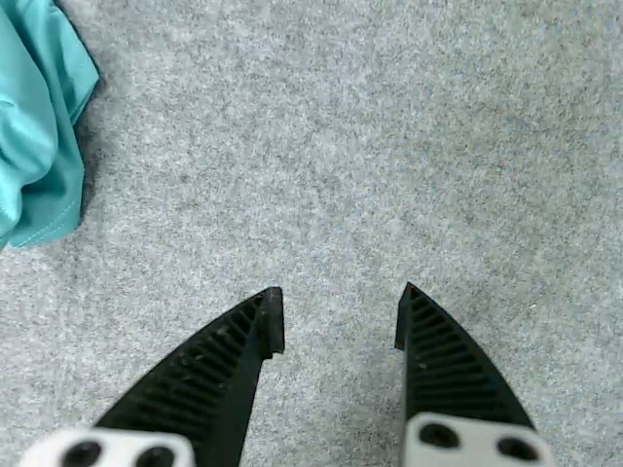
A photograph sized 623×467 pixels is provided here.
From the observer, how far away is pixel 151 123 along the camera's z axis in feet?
0.728

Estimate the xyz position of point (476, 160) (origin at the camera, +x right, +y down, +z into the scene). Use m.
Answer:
(0.093, -0.036, 0.235)

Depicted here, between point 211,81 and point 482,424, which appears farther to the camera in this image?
point 211,81

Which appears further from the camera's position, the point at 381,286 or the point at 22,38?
the point at 381,286

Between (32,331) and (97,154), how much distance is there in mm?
108

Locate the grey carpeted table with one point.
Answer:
(389,146)

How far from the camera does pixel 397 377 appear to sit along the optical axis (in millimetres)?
265

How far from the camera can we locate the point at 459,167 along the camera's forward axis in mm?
236

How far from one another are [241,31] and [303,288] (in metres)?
0.136

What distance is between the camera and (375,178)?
23.5 centimetres

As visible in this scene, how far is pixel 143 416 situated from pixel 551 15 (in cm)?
24.9

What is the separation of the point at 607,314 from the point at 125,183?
0.283 m

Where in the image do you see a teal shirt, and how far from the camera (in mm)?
(39, 127), 186 mm

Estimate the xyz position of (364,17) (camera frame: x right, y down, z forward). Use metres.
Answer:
(0.031, -0.103, 0.216)

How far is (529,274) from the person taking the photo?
253 millimetres

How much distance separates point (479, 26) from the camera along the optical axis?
219 mm

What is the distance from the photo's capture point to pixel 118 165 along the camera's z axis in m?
0.226

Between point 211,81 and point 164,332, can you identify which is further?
point 164,332

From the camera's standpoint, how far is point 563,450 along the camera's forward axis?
284 millimetres
